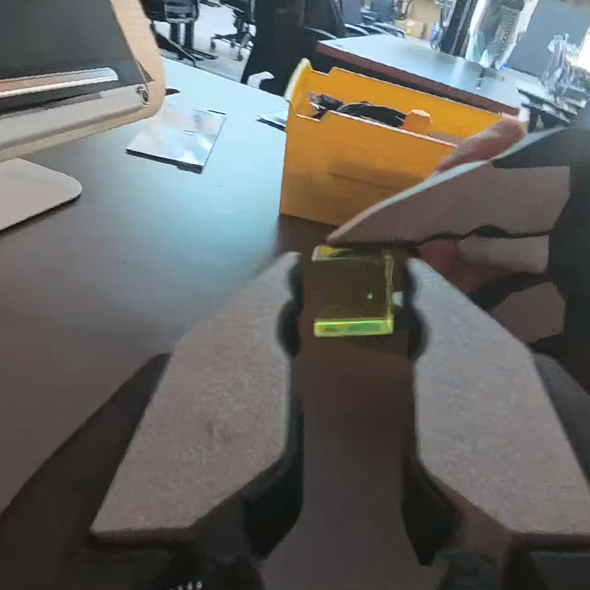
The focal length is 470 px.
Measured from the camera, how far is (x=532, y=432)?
7.3 centimetres

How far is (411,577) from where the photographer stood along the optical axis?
0.189 meters

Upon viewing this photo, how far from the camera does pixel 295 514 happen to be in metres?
0.078

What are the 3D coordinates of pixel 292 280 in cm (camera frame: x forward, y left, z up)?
(12.0, -0.1, 0.4)

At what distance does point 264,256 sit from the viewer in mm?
380

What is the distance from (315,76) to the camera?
0.551 m

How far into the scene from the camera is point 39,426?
8.86 inches

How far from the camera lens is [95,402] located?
0.785 ft

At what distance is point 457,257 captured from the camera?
0.760ft

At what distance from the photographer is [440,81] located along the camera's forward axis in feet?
5.255

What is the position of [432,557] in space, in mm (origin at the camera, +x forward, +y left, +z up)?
(194, -60, -112)
